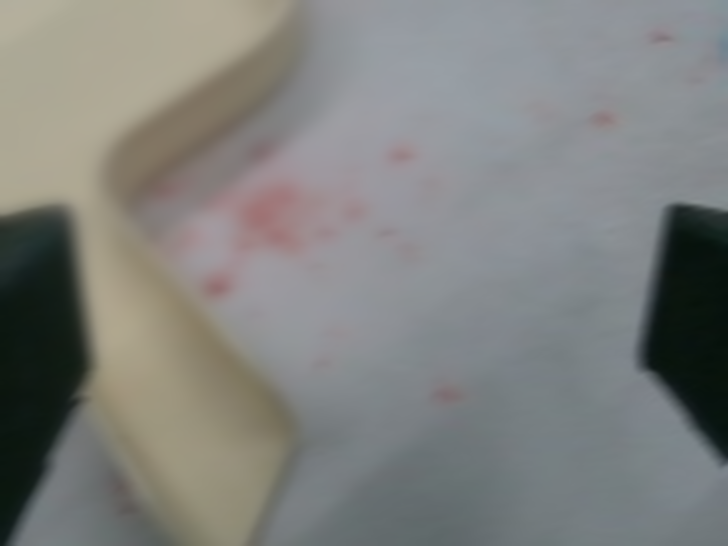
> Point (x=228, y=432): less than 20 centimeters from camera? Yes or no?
yes
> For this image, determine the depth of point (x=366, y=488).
The camera sees point (x=366, y=488) at a depth of 13.3 centimeters.
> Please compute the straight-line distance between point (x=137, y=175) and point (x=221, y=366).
The distance from point (x=137, y=175) to point (x=221, y=366) is 5.0 centimeters.
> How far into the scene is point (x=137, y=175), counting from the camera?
The picture puts point (x=137, y=175) at a depth of 16.7 centimeters.
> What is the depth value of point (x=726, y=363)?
The camera sees point (x=726, y=363) at a depth of 9.1 centimeters.
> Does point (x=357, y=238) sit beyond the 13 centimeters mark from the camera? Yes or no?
yes
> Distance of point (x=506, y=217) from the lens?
As far as I can tell, point (x=506, y=217) is 16.1 centimeters from the camera.
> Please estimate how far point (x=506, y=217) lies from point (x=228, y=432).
The direct distance between point (x=506, y=217) and point (x=228, y=432) works out to 7.2 centimeters.
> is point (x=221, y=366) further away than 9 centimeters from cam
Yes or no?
yes
